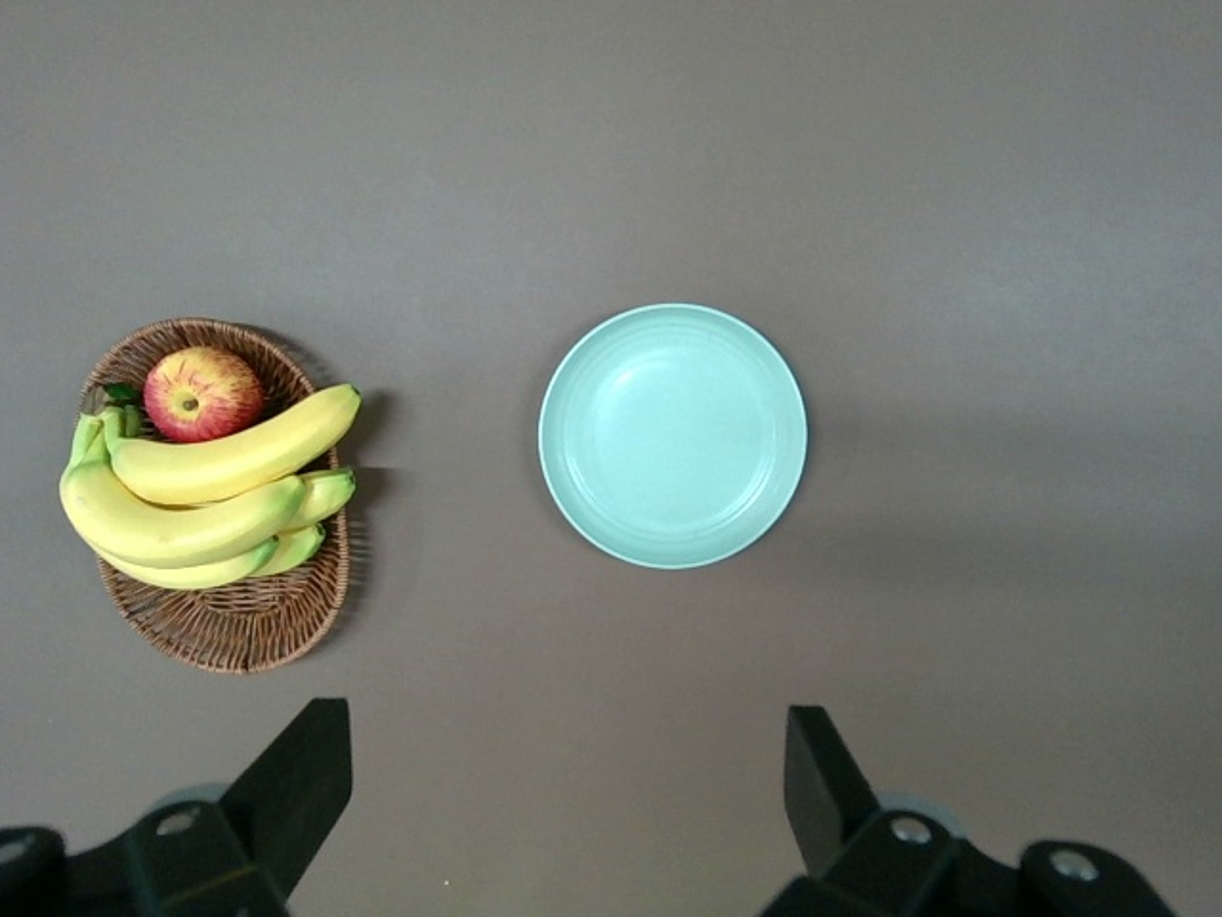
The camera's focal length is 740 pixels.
Give a pixel on the wicker basket, and its distance along the optical axis in centimeters.
column 230, row 621, 60cm
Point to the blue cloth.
I don't see any blue cloth in this image.
Where in the image do you see the red-yellow apple, and how far from the camera (in centimeters)?
column 201, row 390, 52cm
Point to the mint-green plate.
column 673, row 436
